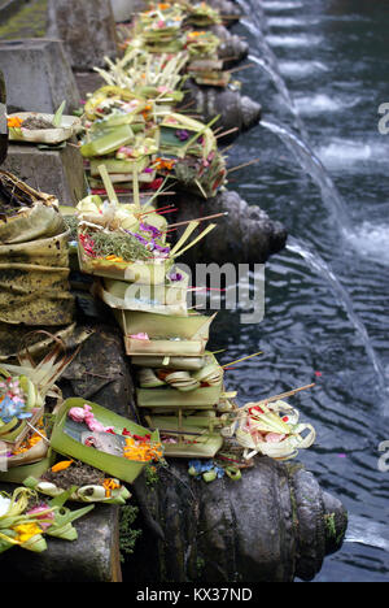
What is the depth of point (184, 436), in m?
4.039
